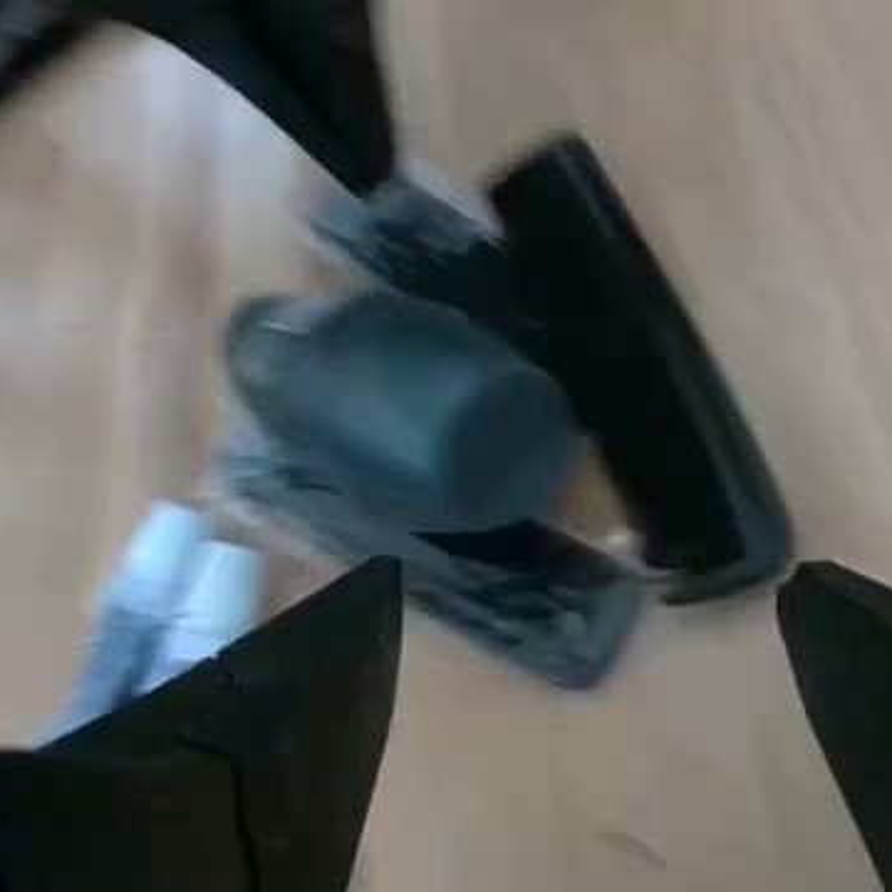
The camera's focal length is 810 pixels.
Prompt: To correct an aim that landed on the silvery sachet near 457,576 when the flat black comb was the target, which way in the image should it move, right or left?
A) right
B) left
Response: A

Prompt: If this shot were displayed mirrored, like a selfie preview, is the silvery sachet near 457,576 on the left or right of the flat black comb?
A) right
B) left
Response: A

